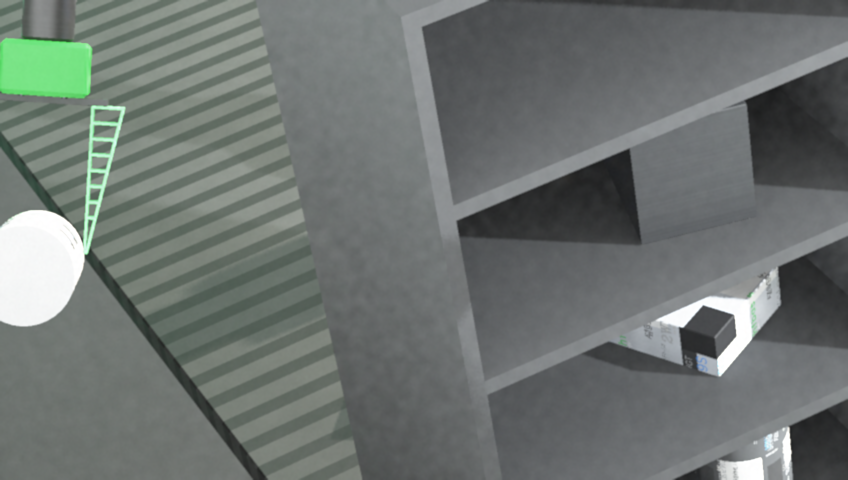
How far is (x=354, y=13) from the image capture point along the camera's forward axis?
5.339 ft

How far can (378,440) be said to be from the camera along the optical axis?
2.010 metres

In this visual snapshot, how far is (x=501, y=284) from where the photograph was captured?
180.1 centimetres

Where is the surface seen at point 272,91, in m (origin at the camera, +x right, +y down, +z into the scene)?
(-0.152, -0.149, 2.602)

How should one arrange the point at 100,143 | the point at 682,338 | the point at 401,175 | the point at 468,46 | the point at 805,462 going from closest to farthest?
the point at 401,175 < the point at 468,46 < the point at 682,338 < the point at 805,462 < the point at 100,143

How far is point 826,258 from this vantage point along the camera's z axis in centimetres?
197.6

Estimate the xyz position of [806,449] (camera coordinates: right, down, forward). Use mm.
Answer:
(303, 166, 2052)

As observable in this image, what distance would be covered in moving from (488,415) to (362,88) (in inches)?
9.43

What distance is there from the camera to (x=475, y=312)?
5.843ft

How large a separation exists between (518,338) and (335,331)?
0.283 meters

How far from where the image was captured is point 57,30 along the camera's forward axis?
6.767 feet

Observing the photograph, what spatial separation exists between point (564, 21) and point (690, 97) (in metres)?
0.135

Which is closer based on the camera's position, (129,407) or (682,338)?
(682,338)

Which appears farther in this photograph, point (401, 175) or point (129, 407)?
point (129, 407)

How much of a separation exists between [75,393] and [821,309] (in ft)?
6.193

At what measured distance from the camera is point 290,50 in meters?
1.803

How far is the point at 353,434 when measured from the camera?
208.1cm
